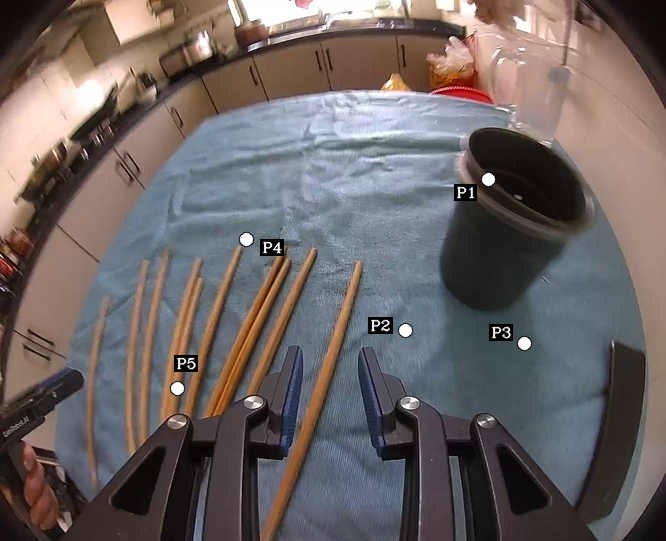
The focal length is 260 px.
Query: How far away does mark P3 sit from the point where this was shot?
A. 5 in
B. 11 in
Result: A
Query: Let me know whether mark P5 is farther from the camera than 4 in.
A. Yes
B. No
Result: A
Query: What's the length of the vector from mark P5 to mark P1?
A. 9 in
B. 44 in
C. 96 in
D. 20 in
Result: A
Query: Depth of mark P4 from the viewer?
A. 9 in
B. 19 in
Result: A
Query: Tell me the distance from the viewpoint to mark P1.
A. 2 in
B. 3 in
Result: B
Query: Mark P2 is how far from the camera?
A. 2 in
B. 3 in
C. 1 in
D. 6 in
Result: D
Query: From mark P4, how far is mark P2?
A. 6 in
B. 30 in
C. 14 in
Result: A
